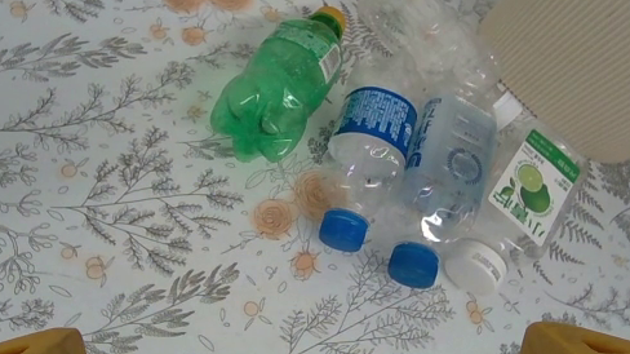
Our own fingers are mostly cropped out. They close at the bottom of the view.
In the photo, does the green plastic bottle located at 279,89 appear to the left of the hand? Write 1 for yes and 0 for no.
1
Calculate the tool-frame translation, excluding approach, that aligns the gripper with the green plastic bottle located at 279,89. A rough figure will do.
The gripper should go 0.01 metres to the left and 0.03 metres down.
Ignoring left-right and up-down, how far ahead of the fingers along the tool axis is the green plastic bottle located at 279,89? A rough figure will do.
Close to 0.24 metres.
